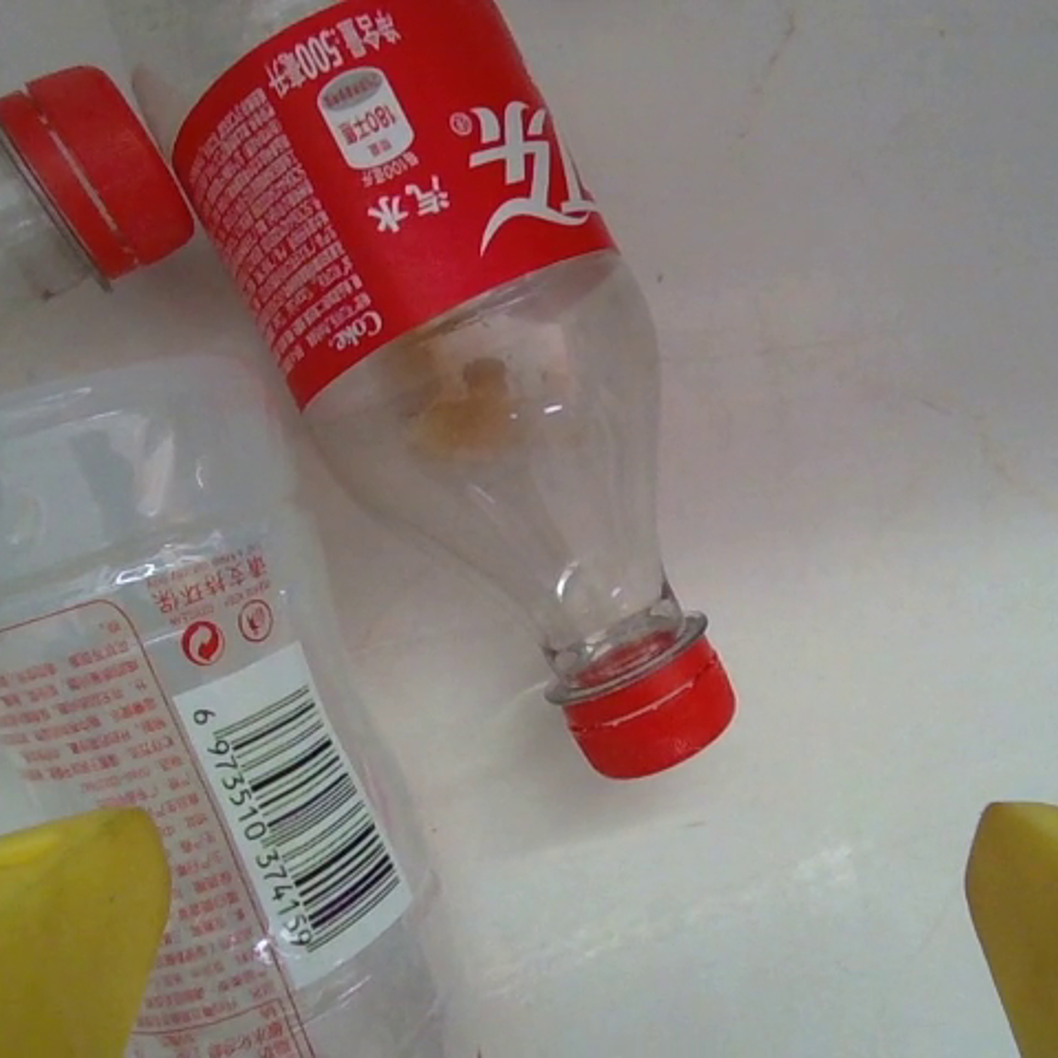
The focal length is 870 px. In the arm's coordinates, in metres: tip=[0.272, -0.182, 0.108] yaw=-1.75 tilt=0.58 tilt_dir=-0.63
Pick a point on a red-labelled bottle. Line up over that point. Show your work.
Red-labelled bottle: at (441, 287)
Going straight down, the gripper lands at: (446, 725)
Gap right in the picture ≈ -0.009 m
Gap up in the picture ≈ 0.072 m
Picture right, in the arm's axes = (cos(yaw), sin(yaw)) = (cos(-1.75), sin(-1.75)) = (-0.178, -0.984)
Picture up, in the arm's axes = (-sin(yaw), cos(yaw)) = (0.984, -0.178)
Move = gap right * picture right + gap up * picture up = -0.009 * (-0.178, -0.984) + 0.072 * (0.984, -0.178) = (0.072, -0.004) m
New position = tip + move = (0.272, -0.182) + (0.072, -0.004) = (0.344, -0.186) m
Length of the move = sqrt(0.072^2 + (-0.004)^2) = 0.072 m
Lined up before the move (within 0.02 m)? 0.072 >= 0.02, so no
